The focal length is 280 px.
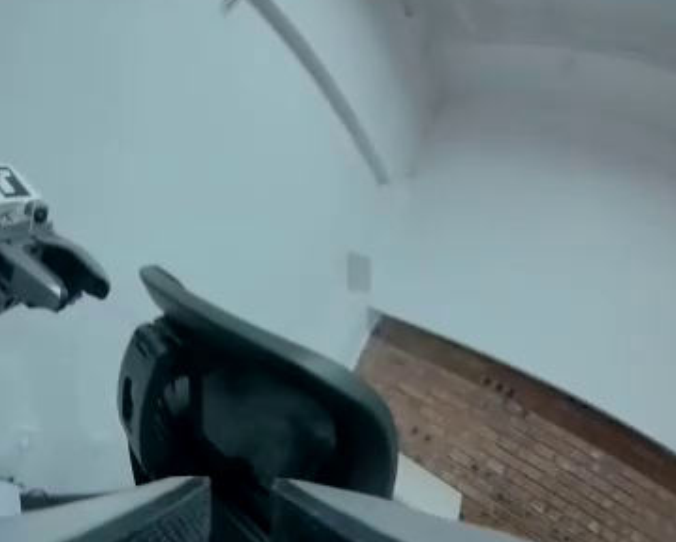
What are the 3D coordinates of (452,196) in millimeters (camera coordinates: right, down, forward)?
(762, -495, 1970)

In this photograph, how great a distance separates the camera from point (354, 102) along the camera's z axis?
151.4 cm

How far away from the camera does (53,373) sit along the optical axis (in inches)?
22.84

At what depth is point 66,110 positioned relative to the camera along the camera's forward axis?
0.56 metres

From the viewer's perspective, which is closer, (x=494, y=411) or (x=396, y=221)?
(x=494, y=411)

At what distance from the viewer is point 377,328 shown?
1963 millimetres

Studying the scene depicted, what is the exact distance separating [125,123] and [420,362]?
6.116 feet

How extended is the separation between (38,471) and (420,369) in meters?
2.03

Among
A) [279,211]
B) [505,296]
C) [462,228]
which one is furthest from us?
[462,228]

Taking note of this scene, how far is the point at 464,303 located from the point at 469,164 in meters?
0.97

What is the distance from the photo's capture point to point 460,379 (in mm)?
1610

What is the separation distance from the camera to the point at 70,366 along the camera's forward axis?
630mm

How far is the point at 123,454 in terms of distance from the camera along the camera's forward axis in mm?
806

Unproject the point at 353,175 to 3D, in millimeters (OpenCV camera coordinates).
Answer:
(100, -550, 1720)

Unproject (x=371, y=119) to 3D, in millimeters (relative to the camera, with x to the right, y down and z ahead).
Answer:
(224, -861, 1657)

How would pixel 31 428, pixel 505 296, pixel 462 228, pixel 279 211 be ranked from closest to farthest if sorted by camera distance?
pixel 31 428 < pixel 279 211 < pixel 505 296 < pixel 462 228

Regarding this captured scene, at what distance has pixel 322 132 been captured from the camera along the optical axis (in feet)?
4.77

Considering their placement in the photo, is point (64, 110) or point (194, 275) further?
point (194, 275)

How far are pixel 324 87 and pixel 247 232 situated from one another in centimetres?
85.5

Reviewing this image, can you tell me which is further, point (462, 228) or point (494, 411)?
point (462, 228)

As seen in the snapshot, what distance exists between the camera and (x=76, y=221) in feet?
2.08

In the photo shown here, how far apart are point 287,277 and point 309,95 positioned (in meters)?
0.90

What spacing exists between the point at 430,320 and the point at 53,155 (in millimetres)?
1883
